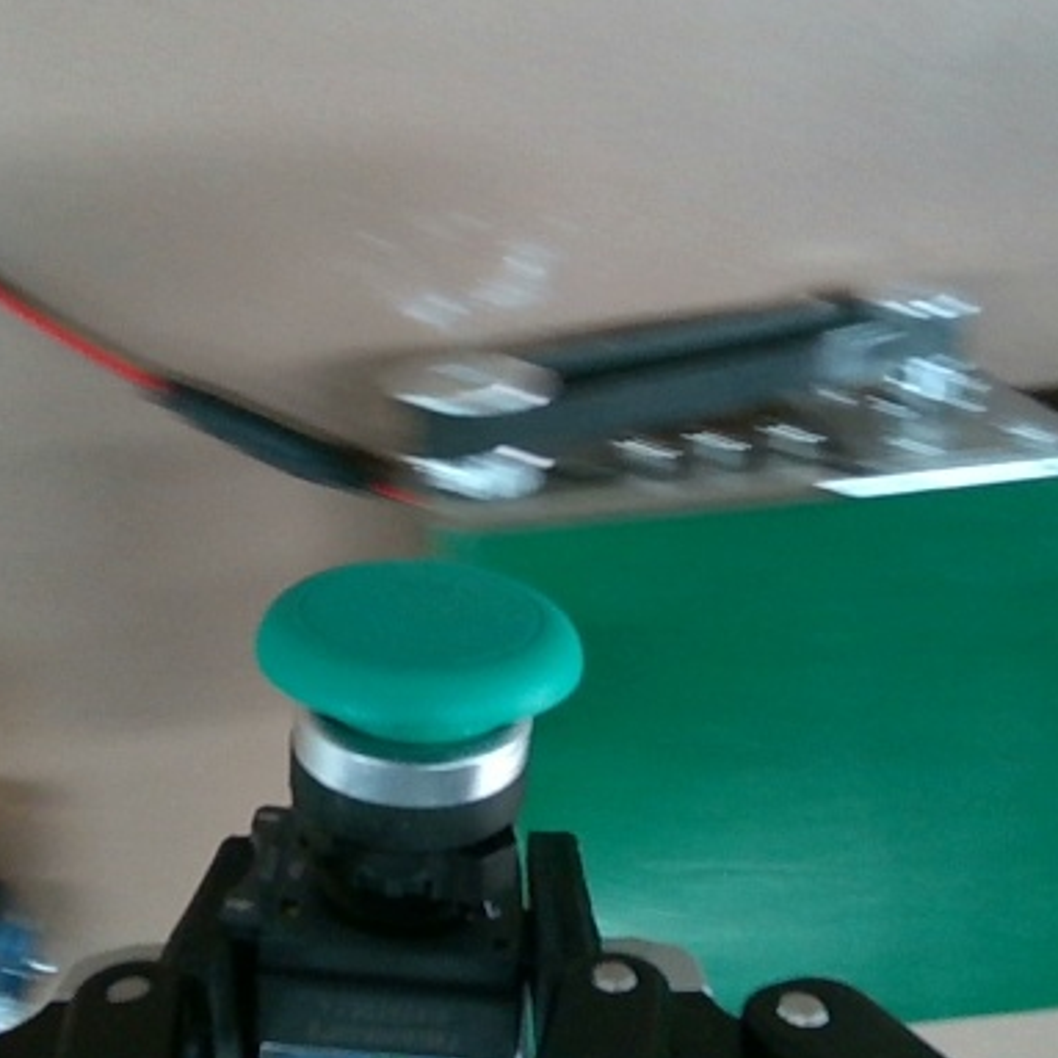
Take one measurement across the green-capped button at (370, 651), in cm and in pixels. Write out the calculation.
Real size ~ 3.9 cm
Opposite edges: (258, 651), (578, 651)
Apparent size = 578 - 258 = 320 px
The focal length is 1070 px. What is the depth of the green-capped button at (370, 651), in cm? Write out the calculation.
Distance = focal length * real size / apparent size = 1070 * 3.9 / 320 = 13.0 cm
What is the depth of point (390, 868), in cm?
12.6
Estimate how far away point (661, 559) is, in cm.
21.2
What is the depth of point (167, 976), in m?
0.118
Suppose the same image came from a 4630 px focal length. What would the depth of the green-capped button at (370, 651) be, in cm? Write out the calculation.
Distance = focal length * real size / apparent size = 4630 * 3.9 / 320 = 56.4 cm
